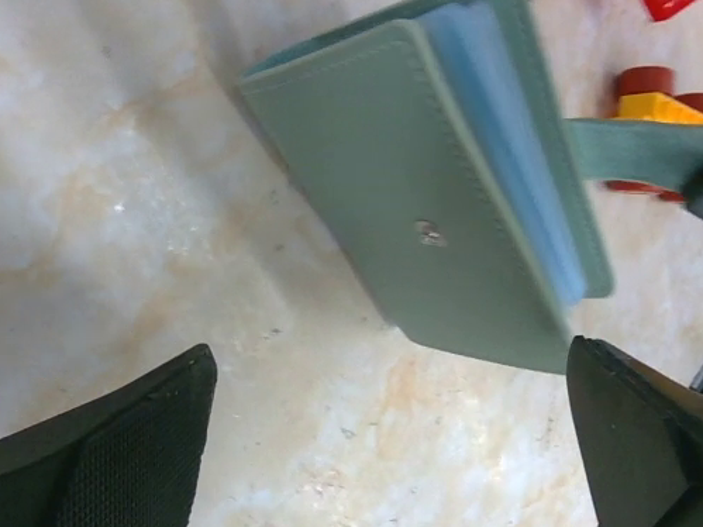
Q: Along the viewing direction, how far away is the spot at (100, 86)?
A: Approximately 153 mm.
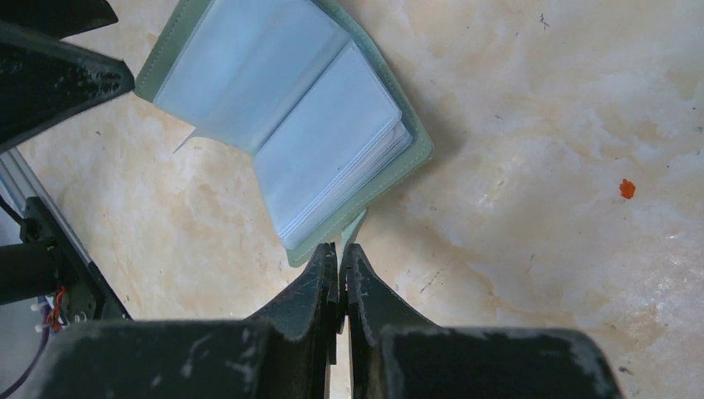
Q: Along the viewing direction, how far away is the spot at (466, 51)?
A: Approximately 161 mm.
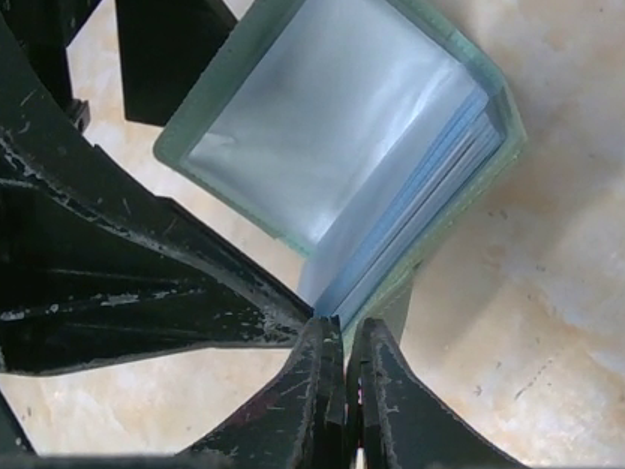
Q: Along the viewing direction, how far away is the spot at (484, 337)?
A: Approximately 217 mm.
